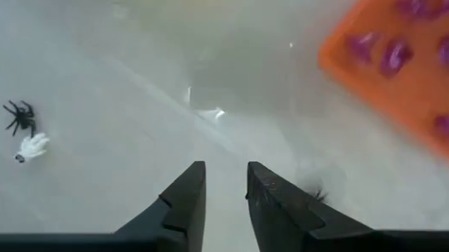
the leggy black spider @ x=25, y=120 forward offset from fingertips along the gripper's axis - 129 millimeters
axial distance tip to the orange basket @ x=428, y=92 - 82 millimeters
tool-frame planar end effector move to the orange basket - 135 millimeters to the right; 16 millimeters up
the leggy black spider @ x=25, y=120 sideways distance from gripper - 168 millimeters to the left
